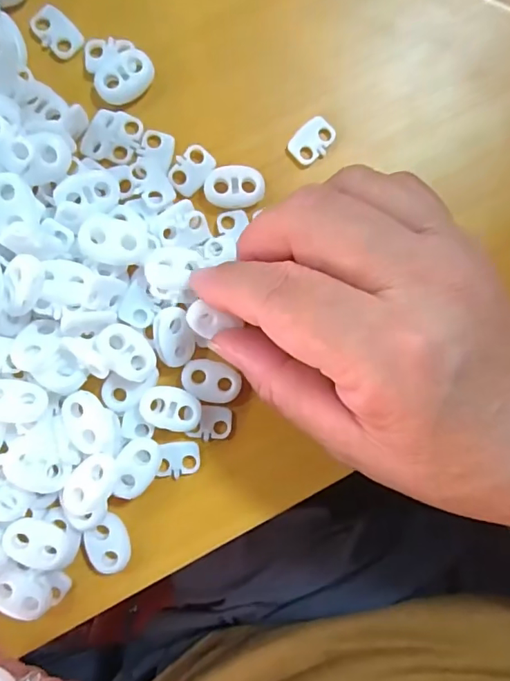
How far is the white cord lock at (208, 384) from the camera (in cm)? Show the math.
Endpoints: (181, 381), (242, 381)
Actual size ~ 2.3 cm
Size in pixels = 242 - 181 = 61 px
Focal length ~ 490 px
Distance from the camera = focal length * actual size / size in pixels = 490 * 2.3 / 61 = 18.5 cm
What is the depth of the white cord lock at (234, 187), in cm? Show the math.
Endpoints: (203, 187), (265, 187)
Actual size ~ 2.3 cm
Size in pixels = 265 - 203 = 62 px
Distance from the camera = focal length * actual size / size in pixels = 490 * 2.3 / 62 = 18.2 cm
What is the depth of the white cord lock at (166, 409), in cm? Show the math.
Endpoints: (138, 409), (201, 409)
Actual size ~ 2.3 cm
Size in pixels = 201 - 138 = 63 px
Distance from the camera = focal length * actual size / size in pixels = 490 * 2.3 / 63 = 17.9 cm
